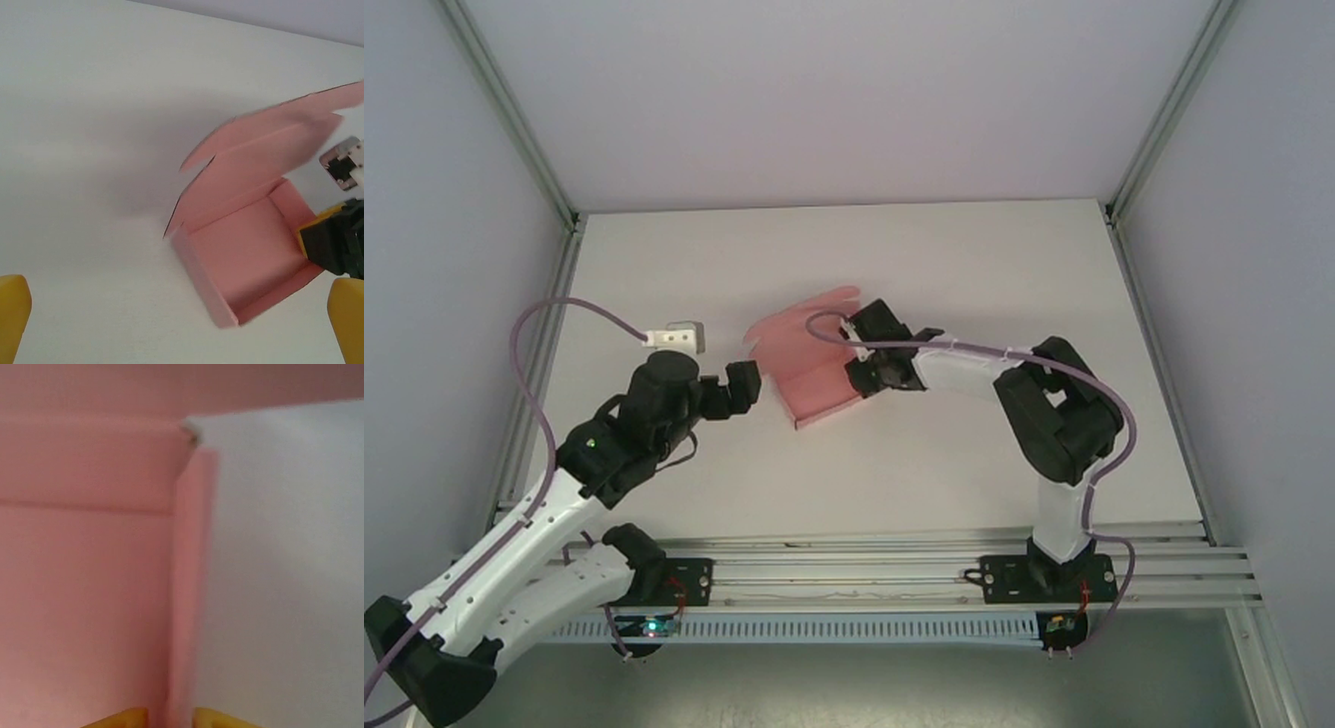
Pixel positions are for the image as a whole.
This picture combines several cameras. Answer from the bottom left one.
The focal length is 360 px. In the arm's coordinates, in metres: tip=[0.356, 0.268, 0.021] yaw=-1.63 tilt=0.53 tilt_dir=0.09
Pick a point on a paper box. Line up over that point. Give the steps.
Paper box: pixel (20, 604)
Going straight down, the gripper lands at: (176, 710)
Error right in the picture ~ -0.048 m
Error up in the picture ~ 0.031 m
Picture right, in the arm's axes = (cos(yaw), sin(yaw)) = (cos(-1.63), sin(-1.63)) = (-0.059, -0.998)
Picture up, in the arm's axes = (-sin(yaw), cos(yaw)) = (0.998, -0.059)
Move = error right * picture right + error up * picture up = -0.048 * (-0.059, -0.998) + 0.031 * (0.998, -0.059) = (0.034, 0.046) m
New position = tip + move = (0.356, 0.268) + (0.034, 0.046) = (0.390, 0.314) m
Distance to move = sqrt(0.034**2 + 0.046**2) = 0.057 m
Lined up to begin with (within 0.02 m)? 0.057 >= 0.02, so no
